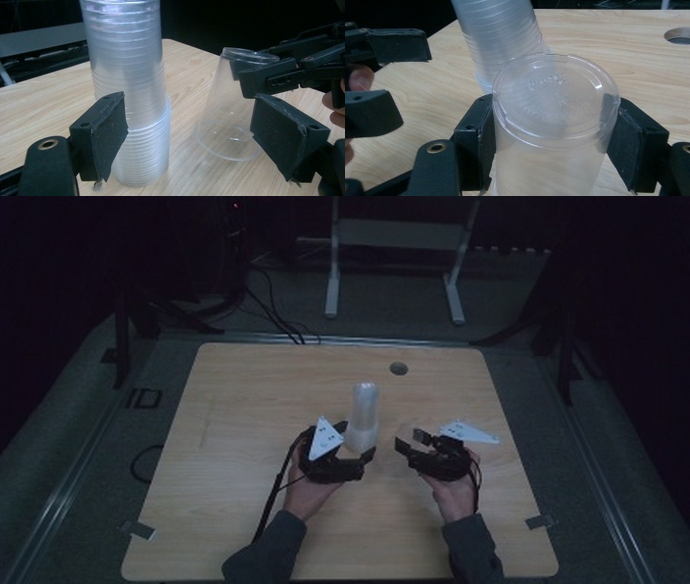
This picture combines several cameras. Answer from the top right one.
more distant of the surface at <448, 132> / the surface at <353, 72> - The surface at <448, 132>
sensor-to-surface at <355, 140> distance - 12.9 inches
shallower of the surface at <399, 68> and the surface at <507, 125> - The surface at <507, 125>
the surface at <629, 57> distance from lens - 11.6 inches
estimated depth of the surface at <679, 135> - 7.5 inches
